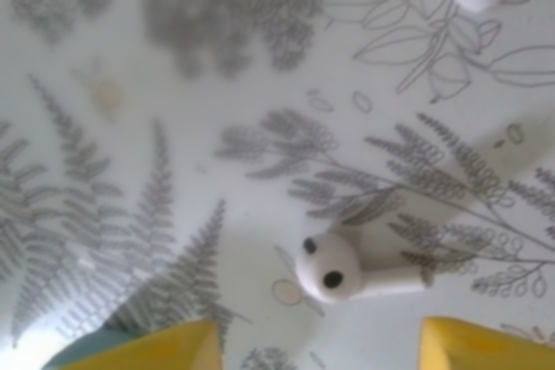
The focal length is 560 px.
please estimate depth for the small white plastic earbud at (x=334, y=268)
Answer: 13.6 cm
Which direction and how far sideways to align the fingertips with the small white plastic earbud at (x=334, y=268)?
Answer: 0.4 cm to the right
